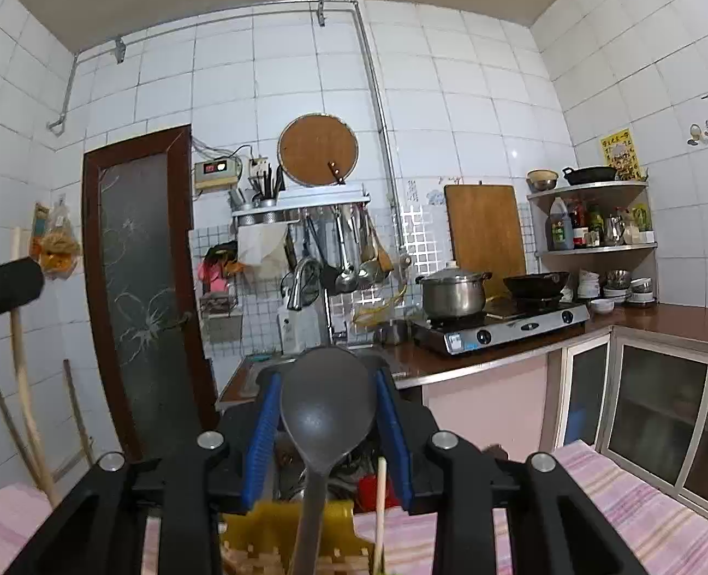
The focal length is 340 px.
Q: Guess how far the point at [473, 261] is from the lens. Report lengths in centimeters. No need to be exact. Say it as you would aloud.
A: one hundred fifty-nine centimetres
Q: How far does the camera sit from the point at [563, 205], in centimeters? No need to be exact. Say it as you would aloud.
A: one hundred fifty-one centimetres
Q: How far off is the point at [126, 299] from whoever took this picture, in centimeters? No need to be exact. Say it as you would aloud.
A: one hundred thirty-eight centimetres
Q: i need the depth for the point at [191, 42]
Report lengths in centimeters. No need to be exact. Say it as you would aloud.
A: one hundred thirty-four centimetres
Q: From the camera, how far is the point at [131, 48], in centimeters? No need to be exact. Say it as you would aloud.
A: one hundred twenty-seven centimetres
